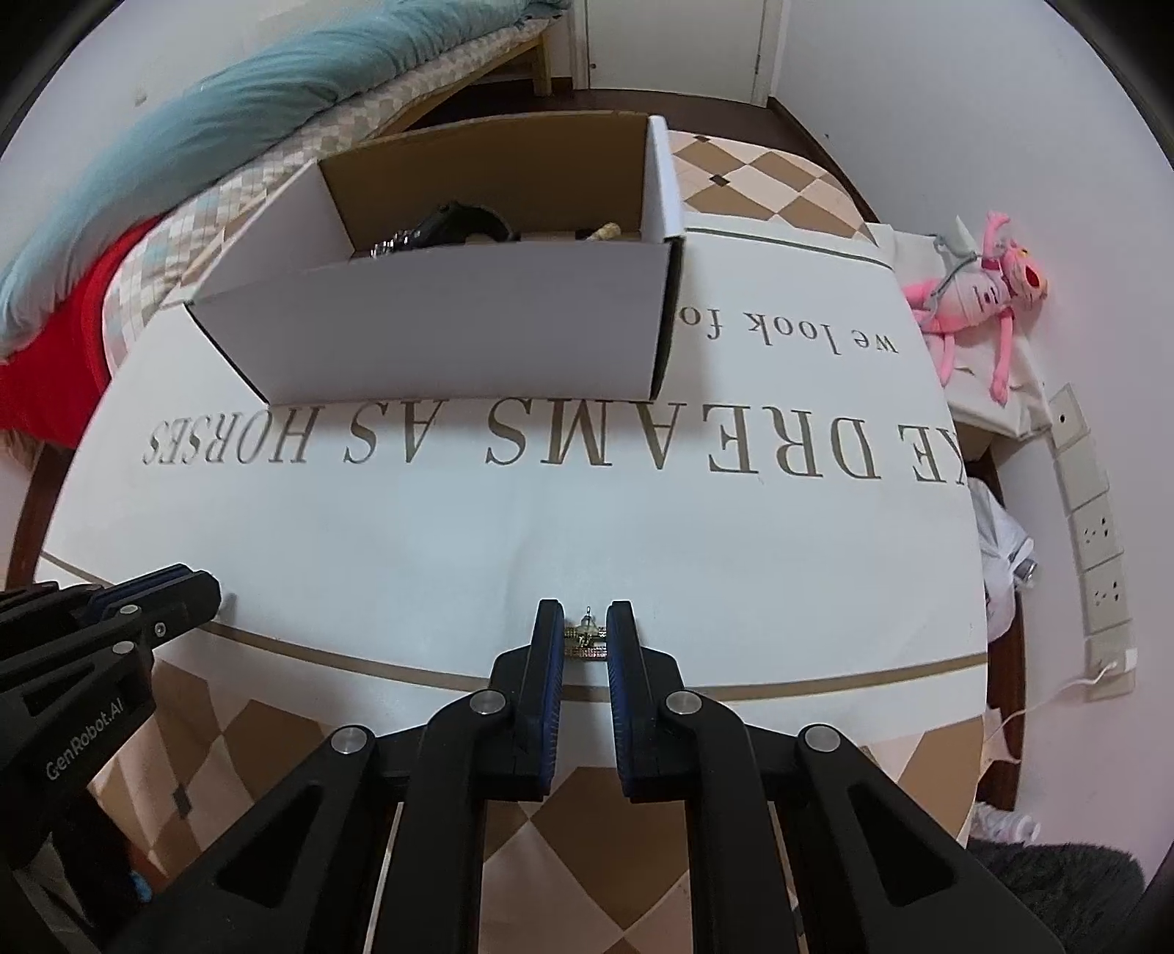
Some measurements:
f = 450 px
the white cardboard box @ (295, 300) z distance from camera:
117 mm
